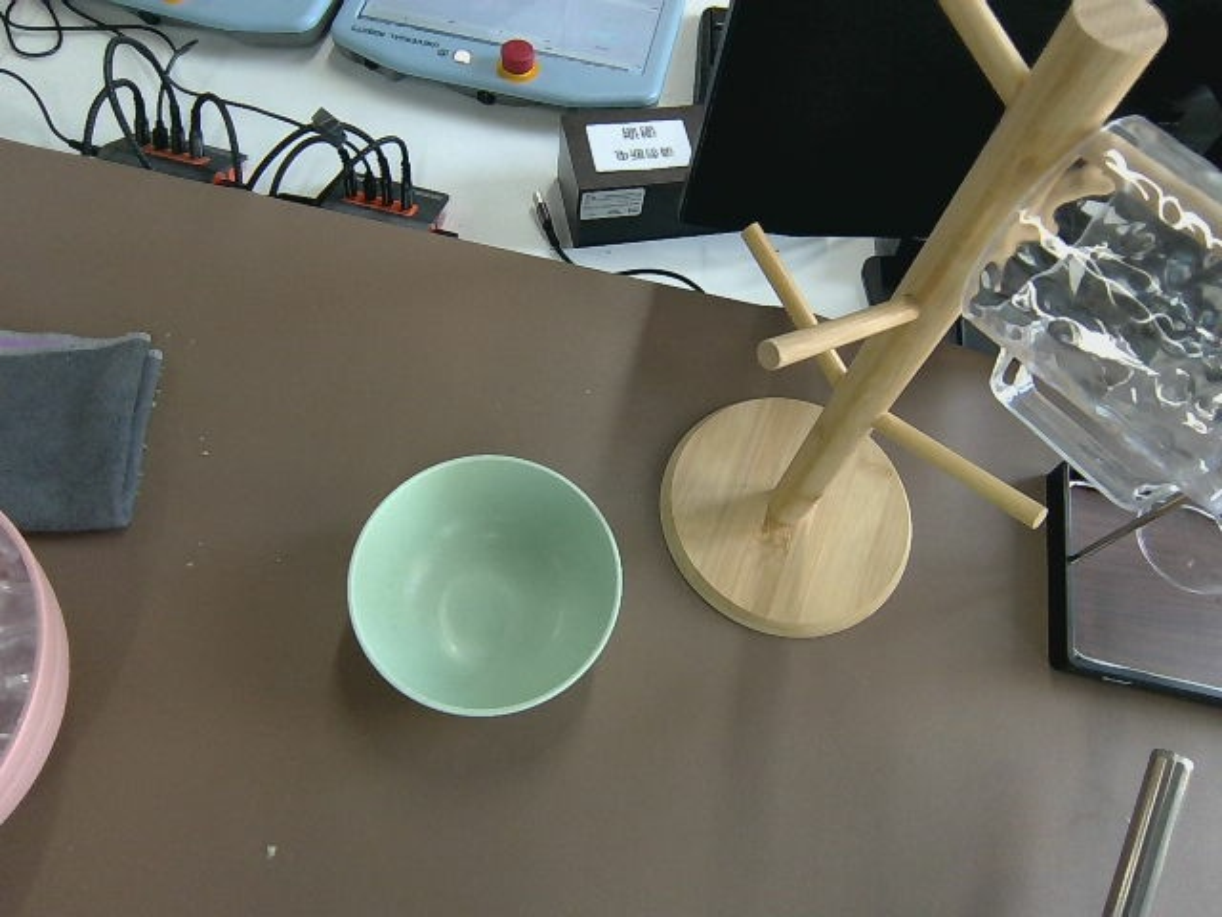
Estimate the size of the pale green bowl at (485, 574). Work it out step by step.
Physical size ≈ 13.3 cm
Edges: (348, 585), (621, 585)
Size in the image = 621 − 348 = 273 px
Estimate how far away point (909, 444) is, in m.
0.39
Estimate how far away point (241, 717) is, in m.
0.45
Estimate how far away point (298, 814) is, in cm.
43.4
